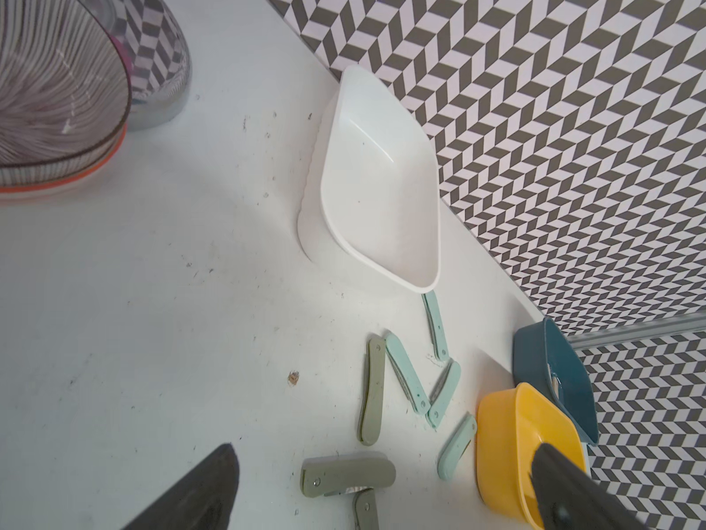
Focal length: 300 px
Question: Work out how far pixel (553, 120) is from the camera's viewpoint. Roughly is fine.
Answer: About 44 cm

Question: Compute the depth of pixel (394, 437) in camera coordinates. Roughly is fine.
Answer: About 30 cm

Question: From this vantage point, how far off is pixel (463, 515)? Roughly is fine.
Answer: About 33 cm

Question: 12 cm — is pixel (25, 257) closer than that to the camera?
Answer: No

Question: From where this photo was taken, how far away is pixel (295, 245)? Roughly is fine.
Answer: About 30 cm

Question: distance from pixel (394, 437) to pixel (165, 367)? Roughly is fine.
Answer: About 23 cm

